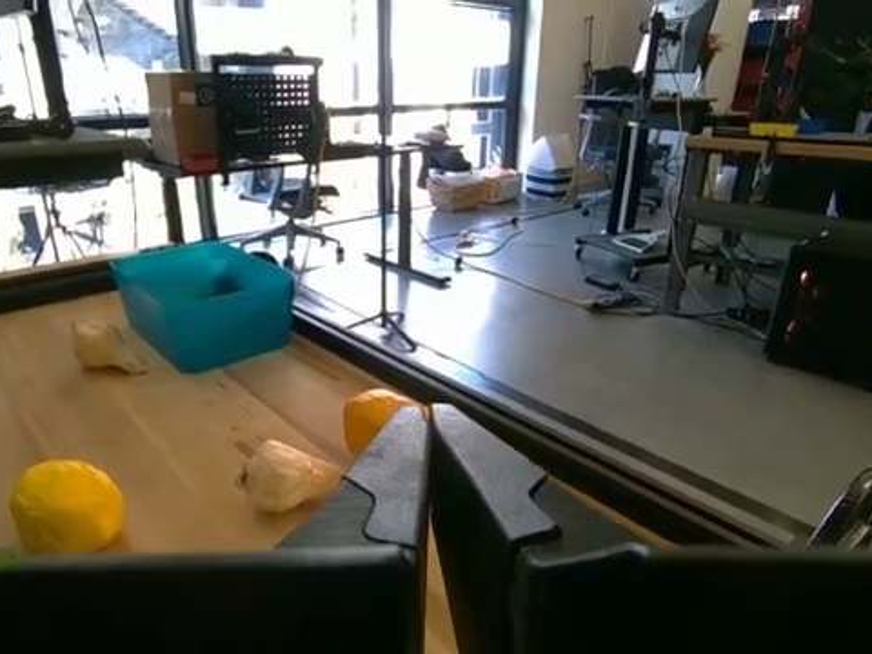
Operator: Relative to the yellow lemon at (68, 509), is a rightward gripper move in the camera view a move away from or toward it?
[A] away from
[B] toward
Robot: [A] away from
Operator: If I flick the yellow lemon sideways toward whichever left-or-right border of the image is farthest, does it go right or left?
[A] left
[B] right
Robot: [B] right
